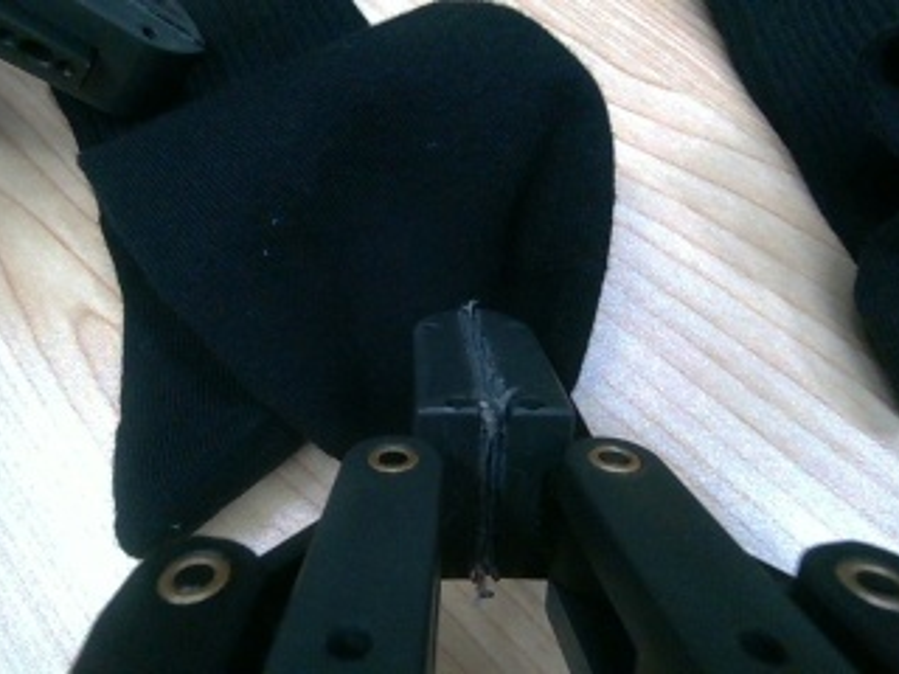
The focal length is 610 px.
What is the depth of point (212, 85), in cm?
13.9
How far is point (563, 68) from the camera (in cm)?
10.1
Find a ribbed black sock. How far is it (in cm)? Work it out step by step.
Pixel: (369, 189)
Edges: (127, 299), (609, 236)
Size in pixels = √((609 - 127)² + (299 - 236)²) = 486 px
Real size ≈ 9.2 cm
Depth = focal length · real size / size in pixels = 610 · 9.2 / 486 = 11.5 cm
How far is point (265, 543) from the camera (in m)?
0.10
